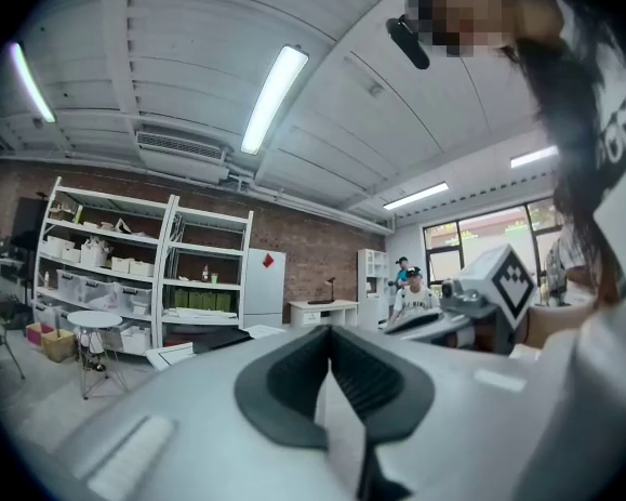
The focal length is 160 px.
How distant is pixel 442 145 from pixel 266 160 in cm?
249.5

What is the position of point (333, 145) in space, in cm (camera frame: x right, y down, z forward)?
(26.5, -144.3, 198.2)

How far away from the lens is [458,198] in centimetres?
290.0

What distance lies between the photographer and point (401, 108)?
1270 mm

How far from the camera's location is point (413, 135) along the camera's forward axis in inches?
62.89

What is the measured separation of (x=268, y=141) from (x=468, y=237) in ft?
15.77

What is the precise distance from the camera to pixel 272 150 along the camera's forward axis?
188.9 centimetres

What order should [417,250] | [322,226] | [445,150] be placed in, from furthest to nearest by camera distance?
[417,250] → [322,226] → [445,150]

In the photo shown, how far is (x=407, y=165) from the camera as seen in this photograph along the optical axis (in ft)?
7.10

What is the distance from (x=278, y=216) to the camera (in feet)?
10.02

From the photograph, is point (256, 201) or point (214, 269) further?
point (256, 201)

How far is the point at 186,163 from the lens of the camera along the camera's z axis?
1.85 metres

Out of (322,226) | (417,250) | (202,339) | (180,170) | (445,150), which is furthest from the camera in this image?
(417,250)

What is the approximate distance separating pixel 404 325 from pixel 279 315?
227.2 cm

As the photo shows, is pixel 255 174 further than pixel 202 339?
Yes

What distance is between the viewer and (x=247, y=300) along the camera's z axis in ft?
6.59

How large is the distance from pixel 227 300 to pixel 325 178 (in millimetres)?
2504

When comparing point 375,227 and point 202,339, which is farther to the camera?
point 375,227

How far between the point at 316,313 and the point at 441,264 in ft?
11.83

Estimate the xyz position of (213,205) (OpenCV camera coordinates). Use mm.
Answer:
(-1666, -743, 2460)

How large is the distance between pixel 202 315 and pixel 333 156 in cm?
276.4

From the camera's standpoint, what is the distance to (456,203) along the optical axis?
120.49 inches

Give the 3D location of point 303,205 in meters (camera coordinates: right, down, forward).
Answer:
(-0.191, -0.865, 3.030)
